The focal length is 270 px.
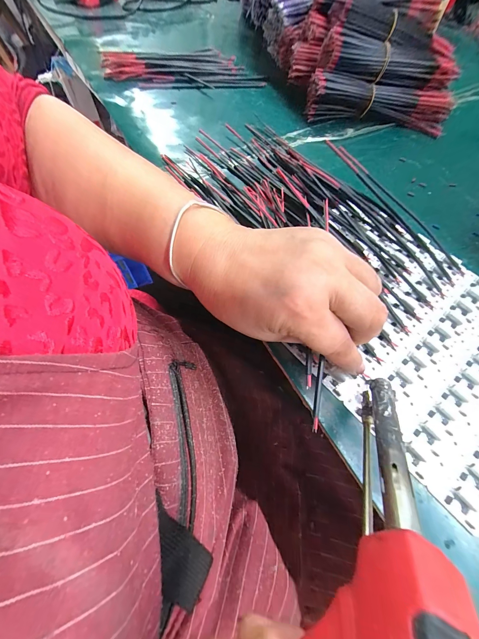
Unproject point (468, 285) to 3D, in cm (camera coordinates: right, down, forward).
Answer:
(21.8, -3.2, 25.4)

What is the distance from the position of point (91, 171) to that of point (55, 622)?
0.242m

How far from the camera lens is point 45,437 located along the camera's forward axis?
0.331 ft

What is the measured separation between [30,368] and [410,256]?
311 mm

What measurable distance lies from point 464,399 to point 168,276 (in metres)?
0.241

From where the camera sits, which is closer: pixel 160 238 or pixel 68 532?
pixel 68 532

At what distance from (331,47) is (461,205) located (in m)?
0.256

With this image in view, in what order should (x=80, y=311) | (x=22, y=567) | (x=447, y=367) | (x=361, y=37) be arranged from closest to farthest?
1. (x=22, y=567)
2. (x=80, y=311)
3. (x=447, y=367)
4. (x=361, y=37)

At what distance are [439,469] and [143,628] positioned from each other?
189 millimetres

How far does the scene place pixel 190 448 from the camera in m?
0.202

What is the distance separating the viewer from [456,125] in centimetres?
39.8

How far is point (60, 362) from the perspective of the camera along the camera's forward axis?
11.1 centimetres

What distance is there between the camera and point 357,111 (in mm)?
375

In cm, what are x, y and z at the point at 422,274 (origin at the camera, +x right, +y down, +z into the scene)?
(17.6, -4.4, 25.7)

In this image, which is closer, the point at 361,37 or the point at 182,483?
the point at 182,483

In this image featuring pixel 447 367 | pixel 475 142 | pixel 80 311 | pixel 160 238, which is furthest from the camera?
pixel 475 142

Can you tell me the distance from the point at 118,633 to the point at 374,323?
18.0 cm

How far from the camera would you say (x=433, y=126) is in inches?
15.06

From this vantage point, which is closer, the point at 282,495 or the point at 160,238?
the point at 160,238

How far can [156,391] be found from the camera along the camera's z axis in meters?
0.198

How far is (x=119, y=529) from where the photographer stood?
115 mm

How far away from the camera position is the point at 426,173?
1.123ft

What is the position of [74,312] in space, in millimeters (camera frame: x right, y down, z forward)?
(-77, -3, 124)
